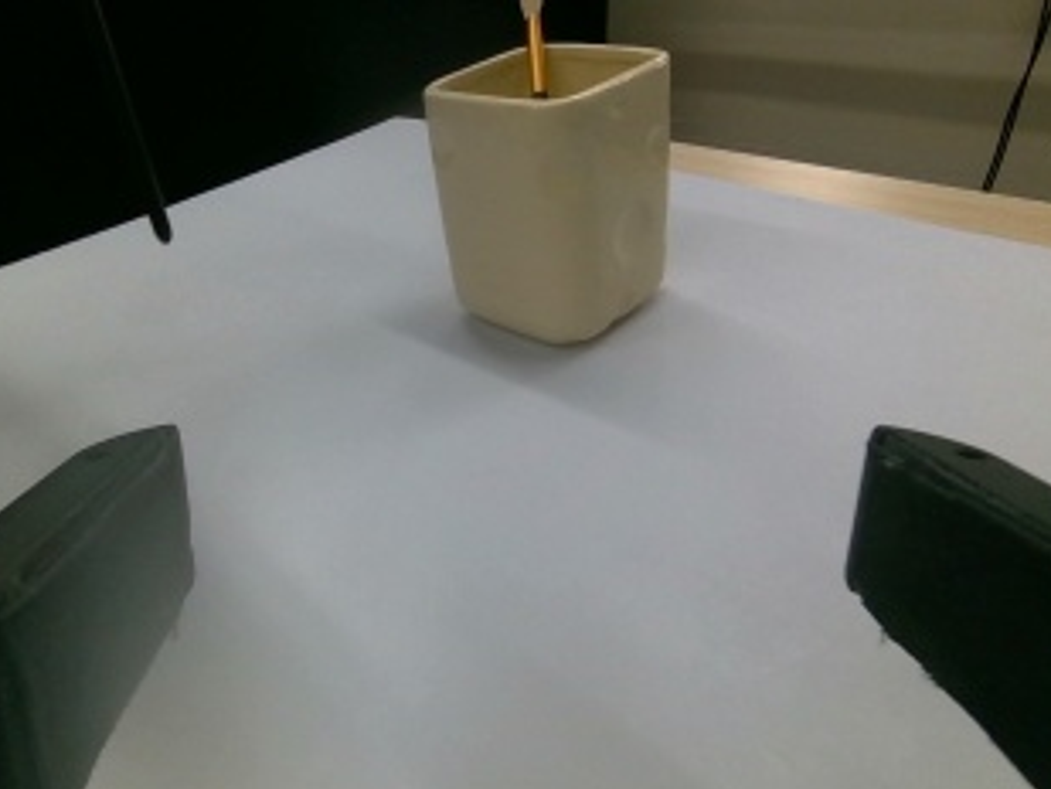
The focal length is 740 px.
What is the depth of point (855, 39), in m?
1.269
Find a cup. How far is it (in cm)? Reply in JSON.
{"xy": [552, 164], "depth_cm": 27.7}
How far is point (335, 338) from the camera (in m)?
0.374
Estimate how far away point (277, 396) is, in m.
0.338
